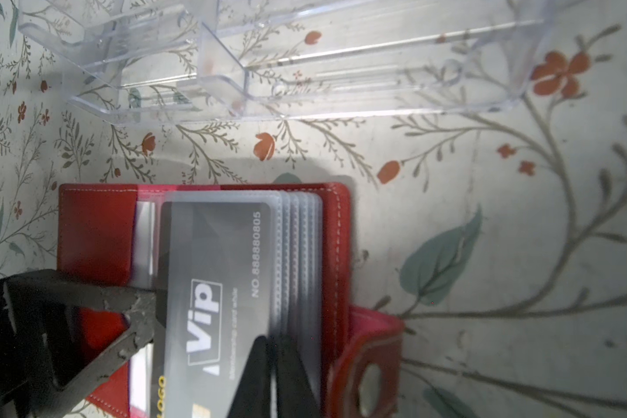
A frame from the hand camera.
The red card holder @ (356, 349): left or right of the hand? To reach the red card holder @ (356, 349), the hand has to go right.
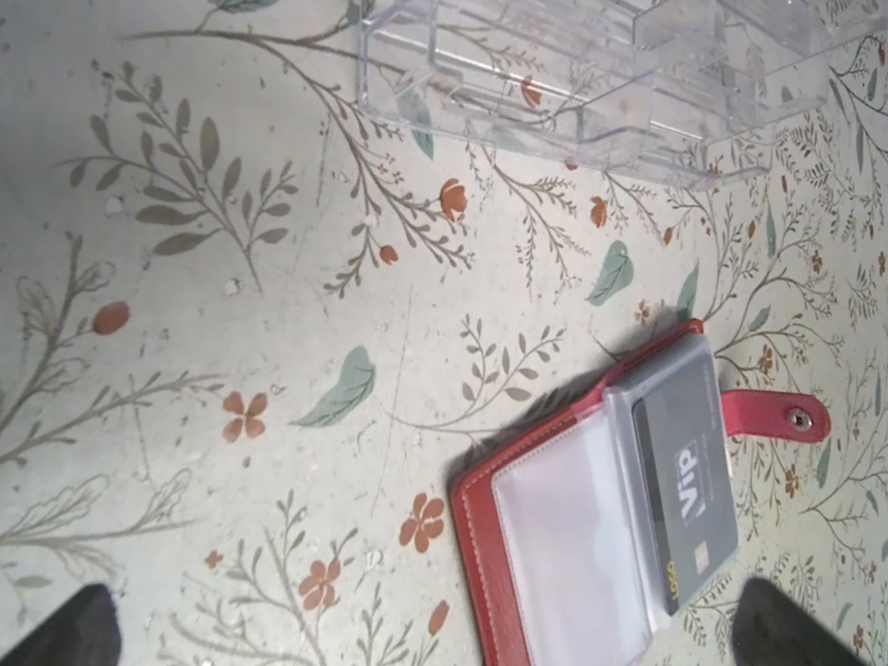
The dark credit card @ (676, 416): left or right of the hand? To reach the dark credit card @ (676, 416), the hand has to go right.
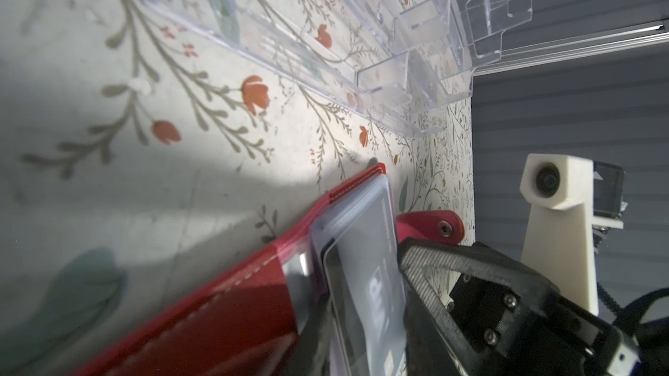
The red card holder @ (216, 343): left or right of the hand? To reach the red card holder @ (216, 343), the hand has to go left.
